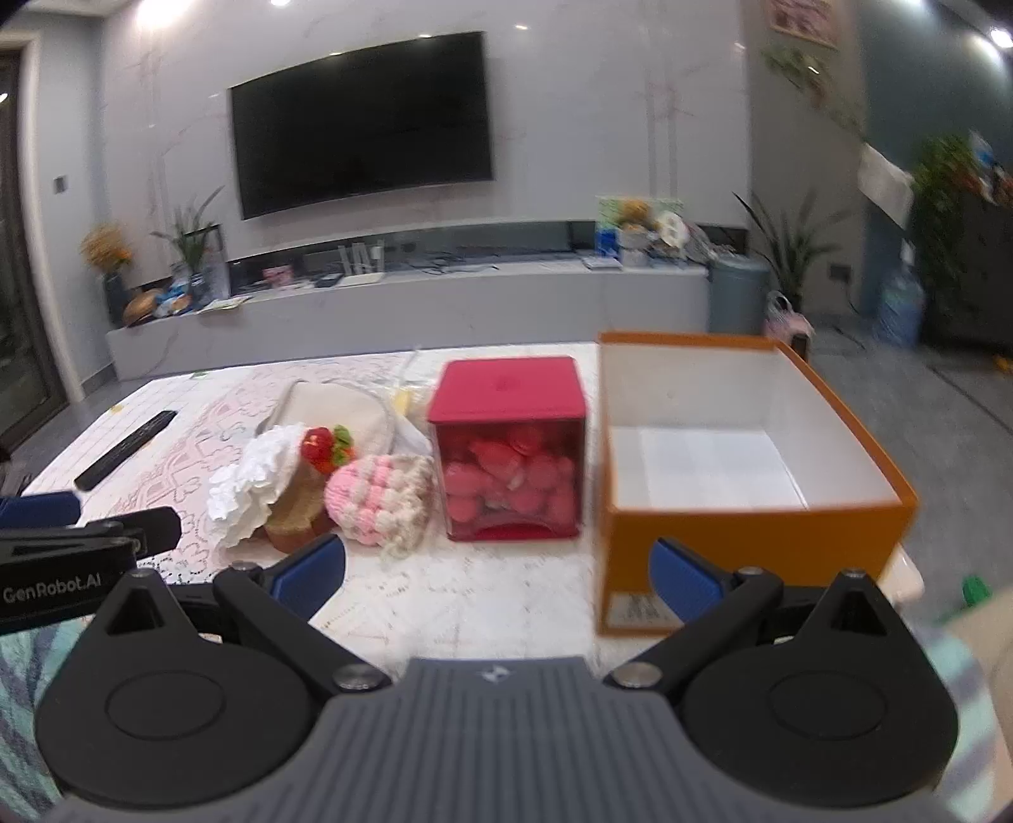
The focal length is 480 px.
Which side of the image centre has room free of the orange-rimmed box at 729,452, right or left?

left

Would a gripper entering from the left border of the photo reach the orange-rimmed box at 729,452 sooner than one entering from the right border?

no

